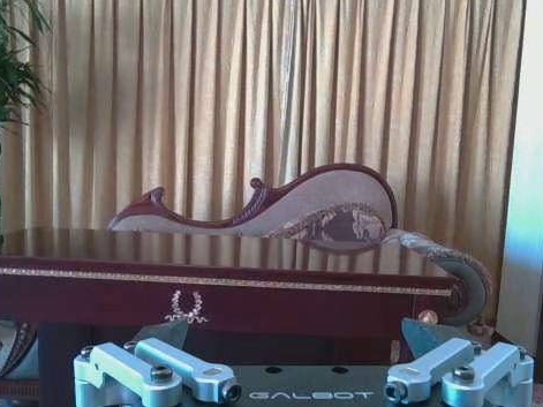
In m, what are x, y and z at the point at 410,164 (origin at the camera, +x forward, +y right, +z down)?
(3.125, 0.964, -0.269)

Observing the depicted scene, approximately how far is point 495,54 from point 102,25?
8.717 feet

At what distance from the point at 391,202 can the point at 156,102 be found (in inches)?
66.84

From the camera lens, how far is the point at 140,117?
10.194 ft

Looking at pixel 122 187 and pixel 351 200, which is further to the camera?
pixel 122 187

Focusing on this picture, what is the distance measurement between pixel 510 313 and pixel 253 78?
85.72 inches

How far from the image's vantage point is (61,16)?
304.9 centimetres

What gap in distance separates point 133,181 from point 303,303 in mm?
2417

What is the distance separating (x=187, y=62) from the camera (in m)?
3.07

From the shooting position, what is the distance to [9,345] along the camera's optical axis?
1.98 m

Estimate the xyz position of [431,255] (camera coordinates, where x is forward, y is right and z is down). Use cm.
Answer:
(173.6, 62.1, 20.2)

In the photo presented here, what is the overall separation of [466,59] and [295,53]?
1162mm

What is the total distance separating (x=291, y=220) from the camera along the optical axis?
2.50 metres

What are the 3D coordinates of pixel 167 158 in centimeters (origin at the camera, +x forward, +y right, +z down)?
(312.6, -71.3, -30.7)

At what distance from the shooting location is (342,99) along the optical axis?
3.11 meters

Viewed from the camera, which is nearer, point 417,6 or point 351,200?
point 351,200

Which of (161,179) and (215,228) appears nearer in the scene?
(215,228)

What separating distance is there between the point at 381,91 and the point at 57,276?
2.59m

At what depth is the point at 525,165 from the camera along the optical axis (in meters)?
2.55

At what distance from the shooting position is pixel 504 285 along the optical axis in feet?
8.86

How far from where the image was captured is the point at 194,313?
0.99 metres
